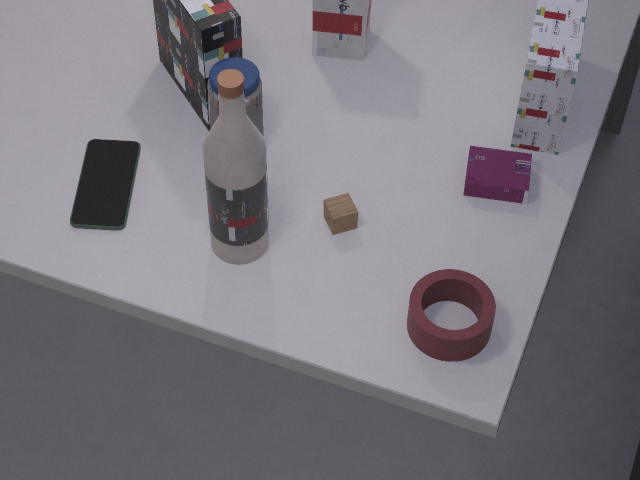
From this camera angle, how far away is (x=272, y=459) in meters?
2.25

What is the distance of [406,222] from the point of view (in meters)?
1.73

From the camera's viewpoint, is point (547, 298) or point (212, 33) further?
point (547, 298)

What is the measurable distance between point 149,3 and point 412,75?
0.42 m

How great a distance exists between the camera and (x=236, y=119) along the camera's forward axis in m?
1.50

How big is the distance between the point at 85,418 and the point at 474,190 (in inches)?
35.73

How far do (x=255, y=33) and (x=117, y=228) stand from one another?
16.24 inches

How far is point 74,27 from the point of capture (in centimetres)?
194.9

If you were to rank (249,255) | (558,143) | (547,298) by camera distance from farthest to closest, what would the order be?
1. (547,298)
2. (558,143)
3. (249,255)

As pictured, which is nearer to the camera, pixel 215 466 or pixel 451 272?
pixel 451 272

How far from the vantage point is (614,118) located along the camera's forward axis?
8.822 feet

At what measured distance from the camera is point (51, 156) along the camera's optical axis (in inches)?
70.58

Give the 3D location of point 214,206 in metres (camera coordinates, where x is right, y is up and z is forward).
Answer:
(-0.130, 0.041, 1.606)

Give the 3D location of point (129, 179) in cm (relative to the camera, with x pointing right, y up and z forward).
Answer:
(-25.7, 8.2, 175.9)

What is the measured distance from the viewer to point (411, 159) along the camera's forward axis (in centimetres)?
179.8

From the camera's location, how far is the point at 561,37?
171.5 centimetres

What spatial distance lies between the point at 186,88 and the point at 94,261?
305mm
